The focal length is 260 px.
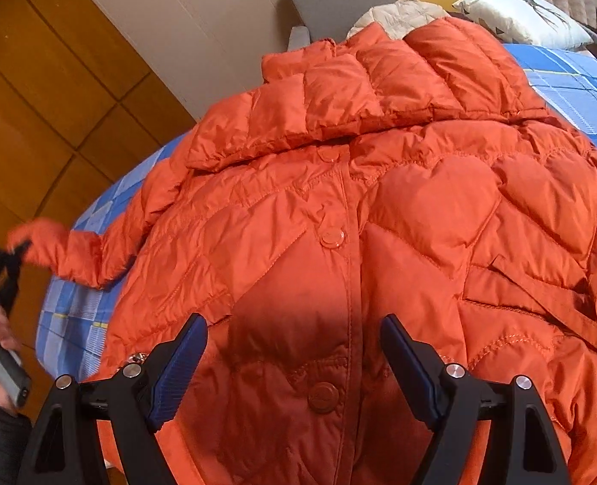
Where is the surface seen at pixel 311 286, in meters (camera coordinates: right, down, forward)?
(0.008, 0.026, 0.157)

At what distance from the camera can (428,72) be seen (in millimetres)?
183

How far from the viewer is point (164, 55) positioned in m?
1.091

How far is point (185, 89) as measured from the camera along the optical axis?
1.313 metres

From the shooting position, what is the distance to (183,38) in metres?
1.016

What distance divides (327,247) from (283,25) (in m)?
1.364

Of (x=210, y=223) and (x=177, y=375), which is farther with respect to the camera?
(x=210, y=223)

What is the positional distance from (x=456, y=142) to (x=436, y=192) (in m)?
0.058

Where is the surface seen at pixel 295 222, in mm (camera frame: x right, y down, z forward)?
(-2, -15, 200)

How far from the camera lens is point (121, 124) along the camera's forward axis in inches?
38.87

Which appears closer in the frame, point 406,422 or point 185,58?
point 406,422

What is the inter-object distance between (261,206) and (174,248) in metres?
0.109

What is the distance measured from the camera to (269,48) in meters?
1.107

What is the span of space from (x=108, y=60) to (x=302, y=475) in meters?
1.646

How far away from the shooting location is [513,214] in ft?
0.390

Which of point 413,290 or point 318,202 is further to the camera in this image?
point 318,202

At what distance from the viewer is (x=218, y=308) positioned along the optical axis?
0.624 feet
